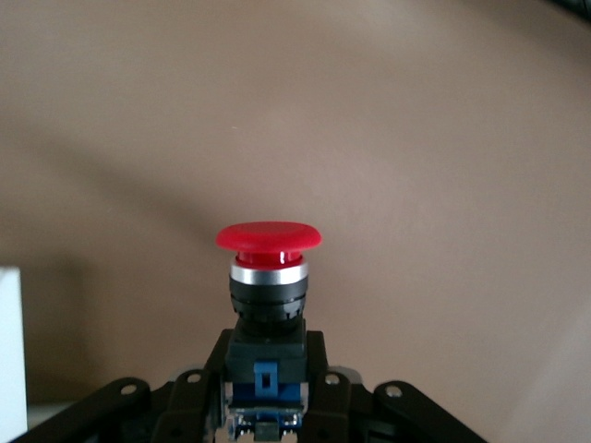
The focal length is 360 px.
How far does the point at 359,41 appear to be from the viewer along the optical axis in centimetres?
37.8

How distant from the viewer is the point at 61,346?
404mm

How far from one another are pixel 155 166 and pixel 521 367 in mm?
469

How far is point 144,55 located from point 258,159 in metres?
0.16

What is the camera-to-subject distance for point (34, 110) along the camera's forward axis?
15.13 inches

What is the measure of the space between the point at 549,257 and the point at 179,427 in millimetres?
435

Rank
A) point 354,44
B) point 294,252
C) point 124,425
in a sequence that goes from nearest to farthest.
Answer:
point 124,425, point 294,252, point 354,44

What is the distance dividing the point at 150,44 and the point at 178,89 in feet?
0.18

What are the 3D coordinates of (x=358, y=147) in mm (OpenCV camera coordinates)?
(66, -82, 387)

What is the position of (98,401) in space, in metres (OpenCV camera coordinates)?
(-0.059, 0.053, 0.105)

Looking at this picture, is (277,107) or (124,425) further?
(277,107)

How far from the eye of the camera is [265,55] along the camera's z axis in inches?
14.95

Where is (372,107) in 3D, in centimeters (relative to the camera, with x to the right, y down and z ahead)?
(8.0, -12.4, 38.4)

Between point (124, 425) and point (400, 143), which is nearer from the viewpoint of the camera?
point (124, 425)

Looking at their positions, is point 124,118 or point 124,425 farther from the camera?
point 124,118

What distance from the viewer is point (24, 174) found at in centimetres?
38.9

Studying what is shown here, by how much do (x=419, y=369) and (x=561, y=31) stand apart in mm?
397

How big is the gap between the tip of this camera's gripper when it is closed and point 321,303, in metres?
0.24

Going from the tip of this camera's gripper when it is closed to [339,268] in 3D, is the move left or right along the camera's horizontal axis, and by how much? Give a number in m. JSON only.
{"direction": "right", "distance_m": 0.057}

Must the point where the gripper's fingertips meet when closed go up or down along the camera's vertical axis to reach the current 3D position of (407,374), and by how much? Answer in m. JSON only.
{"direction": "down", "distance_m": 0.113}

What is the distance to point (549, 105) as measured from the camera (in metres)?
0.38

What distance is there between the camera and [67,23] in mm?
378

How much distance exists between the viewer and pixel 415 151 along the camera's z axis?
0.39 m

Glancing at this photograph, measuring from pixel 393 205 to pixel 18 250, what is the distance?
421mm

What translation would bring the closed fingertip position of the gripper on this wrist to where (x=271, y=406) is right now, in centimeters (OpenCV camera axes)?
(0.2, 0.4, -4.1)

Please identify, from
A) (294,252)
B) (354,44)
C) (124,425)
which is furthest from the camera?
(354,44)

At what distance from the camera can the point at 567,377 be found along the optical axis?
404 mm
